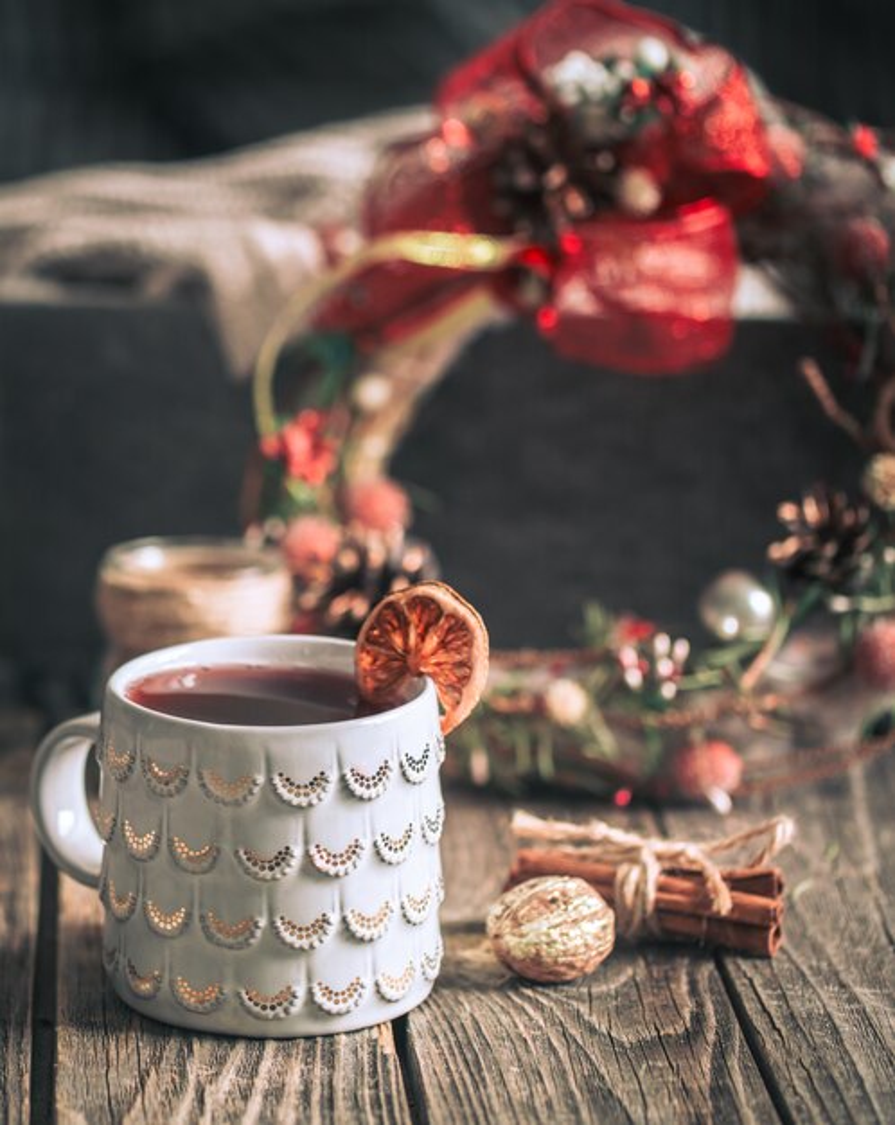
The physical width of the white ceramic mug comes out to 4.6 inches.
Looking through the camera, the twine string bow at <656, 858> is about 31.3 inches away.
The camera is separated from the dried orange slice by 28.7 inches.
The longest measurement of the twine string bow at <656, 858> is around 3.2 inches.
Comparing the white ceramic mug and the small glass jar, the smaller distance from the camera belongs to the white ceramic mug.
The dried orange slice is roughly 1.5 inches across.
